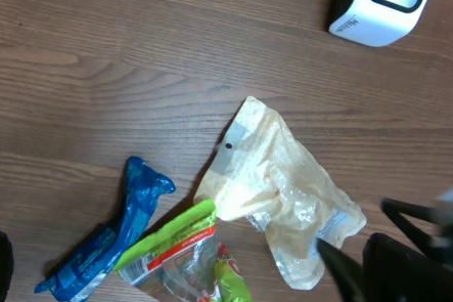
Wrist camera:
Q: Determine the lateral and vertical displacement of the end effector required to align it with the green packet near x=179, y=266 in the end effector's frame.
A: left by 0.3 cm / down by 20.4 cm
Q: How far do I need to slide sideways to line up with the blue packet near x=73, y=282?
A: left by 11.4 cm
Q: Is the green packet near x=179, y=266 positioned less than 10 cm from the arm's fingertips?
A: nope
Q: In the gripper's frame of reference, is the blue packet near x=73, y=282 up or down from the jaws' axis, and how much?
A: down by 21.7 cm
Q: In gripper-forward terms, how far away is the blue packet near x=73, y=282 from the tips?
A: approximately 17.0 cm
